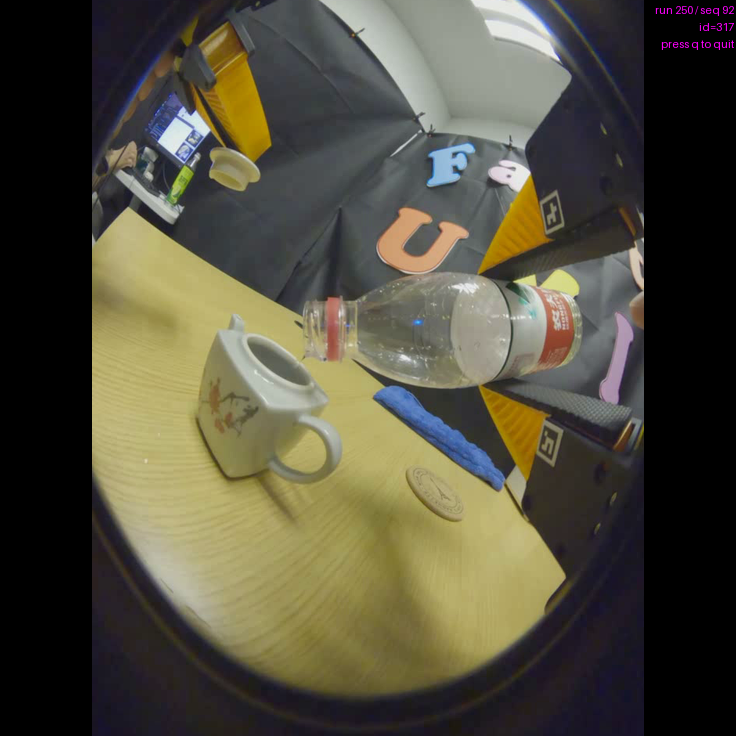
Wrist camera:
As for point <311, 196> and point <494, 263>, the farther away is point <311, 196>.
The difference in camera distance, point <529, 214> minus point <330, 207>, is -91.5 centimeters.
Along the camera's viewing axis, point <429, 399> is 68.5 centimeters out.
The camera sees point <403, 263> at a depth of 83.2 centimeters.
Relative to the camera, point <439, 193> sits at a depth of 86.0 centimeters.
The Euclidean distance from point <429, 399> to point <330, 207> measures 97.6 centimeters.
